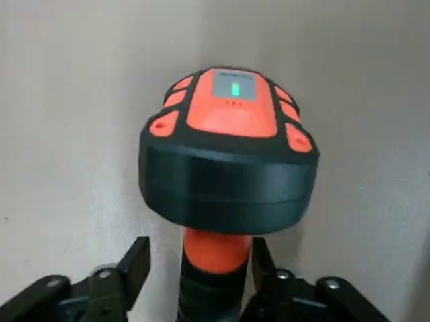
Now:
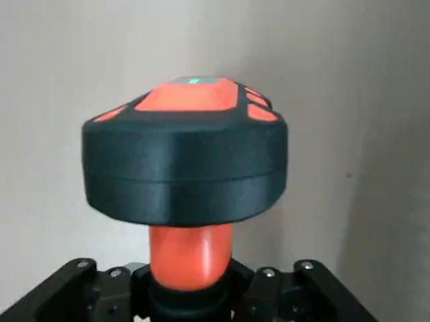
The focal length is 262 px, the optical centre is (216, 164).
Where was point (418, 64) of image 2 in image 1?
out of view
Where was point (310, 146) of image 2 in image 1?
[377, 127]
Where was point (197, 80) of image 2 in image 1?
moved
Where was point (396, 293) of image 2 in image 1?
out of view
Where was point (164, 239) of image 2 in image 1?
moved
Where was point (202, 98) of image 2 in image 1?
moved
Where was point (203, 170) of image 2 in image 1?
moved
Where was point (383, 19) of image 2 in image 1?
out of view
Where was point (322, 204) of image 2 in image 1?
[391, 219]
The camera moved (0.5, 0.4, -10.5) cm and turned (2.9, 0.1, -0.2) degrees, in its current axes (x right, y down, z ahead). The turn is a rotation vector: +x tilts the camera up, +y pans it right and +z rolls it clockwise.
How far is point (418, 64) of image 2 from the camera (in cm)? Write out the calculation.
Match in image 1: out of view, so can't triangulate
Depth by eye ≈ 25.8 cm
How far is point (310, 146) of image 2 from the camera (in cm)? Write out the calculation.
Match in image 1: (377, 127)
Lens distortion: small
Without the rotation = (377, 127) rotated by (-2.9, -0.1, 0.2) degrees = (376, 141)
Disparity in x = 376 - 310 = 66 px
Pixels from centre = 376 - 216 = 160 px
Depth = (focal length · move right - pixels from centre · move ahead) / disparity = (262 · 0.5 - 160 · (-10.5)) / 66 = (131 - (-1680)) / 66 = 1811 / 66 = 27.4 cm
